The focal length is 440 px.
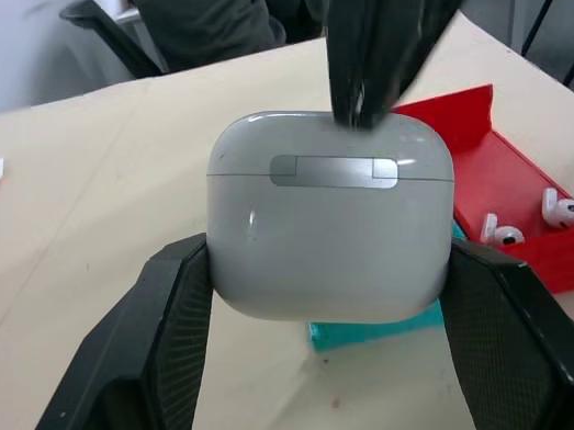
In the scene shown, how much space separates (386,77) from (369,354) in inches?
5.56

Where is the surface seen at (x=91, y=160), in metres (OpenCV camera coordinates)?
(-0.205, -0.057, 0.453)

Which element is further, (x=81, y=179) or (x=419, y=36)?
(x=81, y=179)

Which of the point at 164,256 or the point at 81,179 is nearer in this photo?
the point at 164,256

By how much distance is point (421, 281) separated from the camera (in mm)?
88

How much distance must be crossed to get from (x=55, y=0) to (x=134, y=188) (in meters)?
0.85

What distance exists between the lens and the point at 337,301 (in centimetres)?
8.8

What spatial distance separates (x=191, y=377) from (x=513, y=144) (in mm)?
300

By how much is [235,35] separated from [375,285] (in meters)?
1.04

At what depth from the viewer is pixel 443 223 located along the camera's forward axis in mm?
90

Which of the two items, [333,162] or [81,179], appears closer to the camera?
[333,162]

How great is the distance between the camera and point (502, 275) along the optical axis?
0.242 feet

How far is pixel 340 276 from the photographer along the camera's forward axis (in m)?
0.09

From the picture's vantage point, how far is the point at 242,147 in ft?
0.30

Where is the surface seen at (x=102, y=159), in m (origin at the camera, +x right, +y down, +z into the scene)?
(-0.192, -0.058, 0.450)

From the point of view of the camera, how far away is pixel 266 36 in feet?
3.40

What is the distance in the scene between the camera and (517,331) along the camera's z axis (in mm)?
65

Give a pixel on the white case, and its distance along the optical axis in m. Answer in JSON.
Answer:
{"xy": [329, 217], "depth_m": 0.087}
